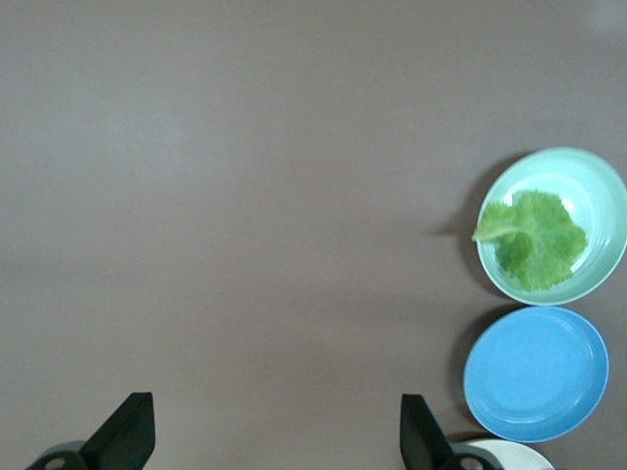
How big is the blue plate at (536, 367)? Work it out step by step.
True span: about 20.0 cm
Edge pixels: (465, 374), (608, 374)
Span in pixels = 608 - 465 = 143 px
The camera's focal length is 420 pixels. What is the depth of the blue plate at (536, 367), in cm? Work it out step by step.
Depth = focal length * true span / span in pixels = 420 * 20.0 / 143 = 58.7 cm
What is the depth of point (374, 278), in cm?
56.0
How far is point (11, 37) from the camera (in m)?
0.495
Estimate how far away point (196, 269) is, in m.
0.551
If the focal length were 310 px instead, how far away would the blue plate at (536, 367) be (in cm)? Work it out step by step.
Depth = focal length * true span / span in pixels = 310 * 20.0 / 143 = 43.4 cm
